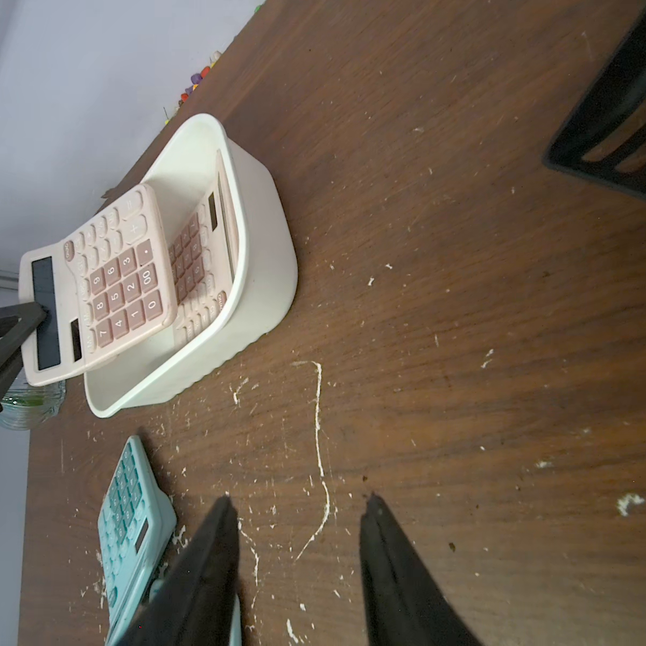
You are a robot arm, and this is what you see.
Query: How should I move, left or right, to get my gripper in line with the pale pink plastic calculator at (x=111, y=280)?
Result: left
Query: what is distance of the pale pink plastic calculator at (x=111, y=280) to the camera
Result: around 274 mm
